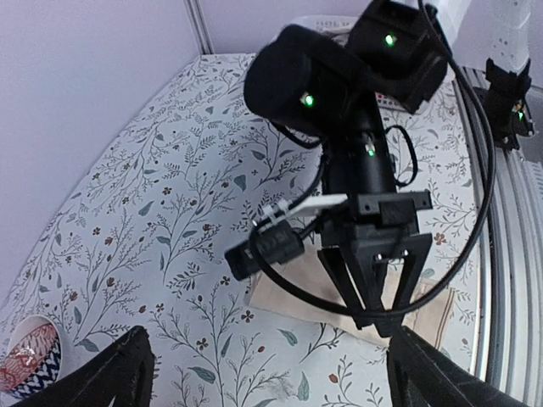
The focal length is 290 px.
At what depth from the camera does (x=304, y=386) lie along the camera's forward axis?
0.840 ft

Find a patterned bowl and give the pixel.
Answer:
(25, 369)

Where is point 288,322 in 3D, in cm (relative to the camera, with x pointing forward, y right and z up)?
(30.2, 2.2, -13.7)

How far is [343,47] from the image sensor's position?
166 millimetres

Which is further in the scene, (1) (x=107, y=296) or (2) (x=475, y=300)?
(1) (x=107, y=296)

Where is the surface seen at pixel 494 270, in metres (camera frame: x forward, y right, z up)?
(0.293, 0.296, -0.094)

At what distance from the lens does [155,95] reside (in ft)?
2.203

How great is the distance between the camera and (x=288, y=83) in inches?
6.55

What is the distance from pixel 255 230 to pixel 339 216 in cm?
5.9

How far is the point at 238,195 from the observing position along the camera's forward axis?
0.425 m

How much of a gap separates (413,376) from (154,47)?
79.0cm

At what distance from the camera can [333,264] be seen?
0.233 meters

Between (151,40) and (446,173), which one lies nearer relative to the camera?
(446,173)

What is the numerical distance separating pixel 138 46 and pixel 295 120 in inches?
23.89

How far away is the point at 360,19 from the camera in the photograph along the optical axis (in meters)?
0.207

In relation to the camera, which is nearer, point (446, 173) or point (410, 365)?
point (410, 365)

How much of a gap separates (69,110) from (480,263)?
0.731 meters

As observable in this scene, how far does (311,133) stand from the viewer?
20.6cm
